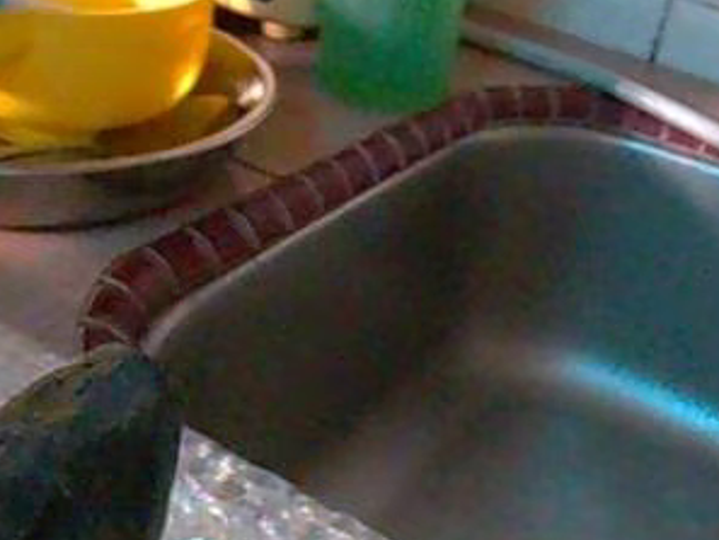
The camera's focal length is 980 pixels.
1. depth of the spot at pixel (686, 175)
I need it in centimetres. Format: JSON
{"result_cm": 45.6}
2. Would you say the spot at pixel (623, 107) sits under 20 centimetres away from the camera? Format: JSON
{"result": false}
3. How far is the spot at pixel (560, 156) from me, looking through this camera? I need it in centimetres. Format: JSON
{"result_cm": 47.4}
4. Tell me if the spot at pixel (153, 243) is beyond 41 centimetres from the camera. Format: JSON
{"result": false}
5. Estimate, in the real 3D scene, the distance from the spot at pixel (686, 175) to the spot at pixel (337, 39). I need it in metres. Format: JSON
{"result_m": 0.172}
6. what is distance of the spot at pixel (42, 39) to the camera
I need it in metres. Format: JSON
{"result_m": 0.307}
